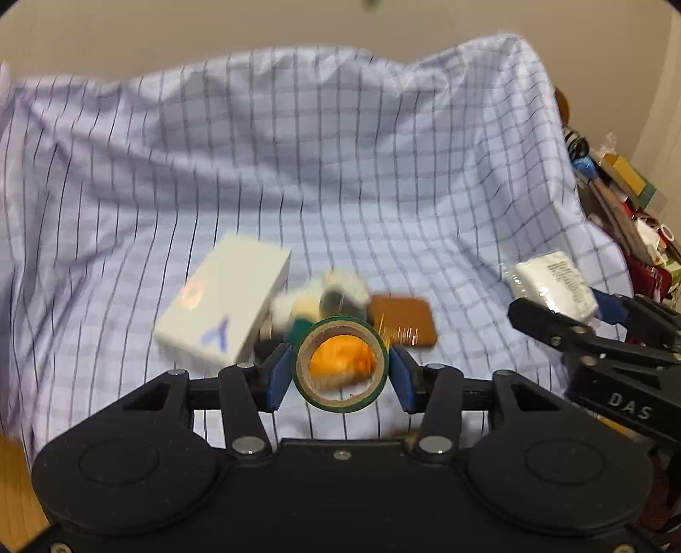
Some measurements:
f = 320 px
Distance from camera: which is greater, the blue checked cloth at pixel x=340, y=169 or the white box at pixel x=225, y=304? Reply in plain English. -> The more distant is the blue checked cloth.
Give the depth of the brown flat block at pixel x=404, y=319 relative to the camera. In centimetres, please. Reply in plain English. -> About 37.8 cm.
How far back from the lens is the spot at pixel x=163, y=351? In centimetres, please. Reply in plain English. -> Roughly 27.9 cm from the viewpoint.
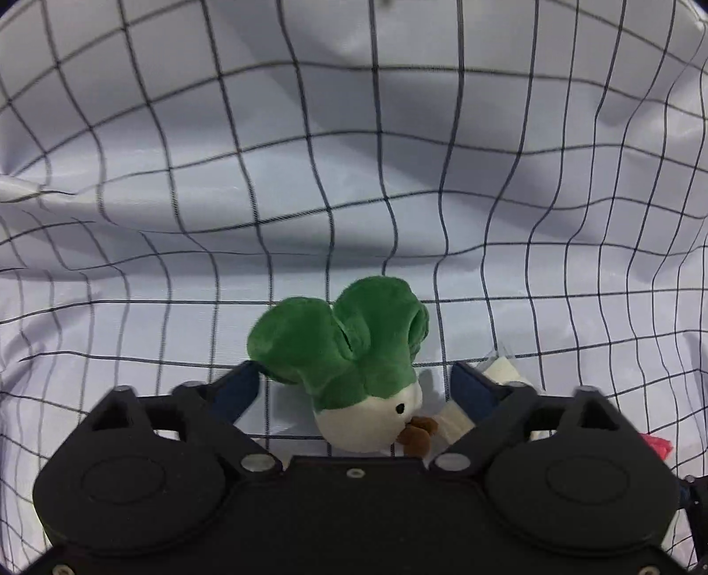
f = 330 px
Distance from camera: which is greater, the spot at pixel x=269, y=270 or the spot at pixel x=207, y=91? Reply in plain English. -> The more distant is the spot at pixel x=269, y=270.
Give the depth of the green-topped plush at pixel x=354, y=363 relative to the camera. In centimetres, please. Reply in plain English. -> About 11.8 cm.
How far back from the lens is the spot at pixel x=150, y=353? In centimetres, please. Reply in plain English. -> Roughly 16.2 cm from the viewpoint.
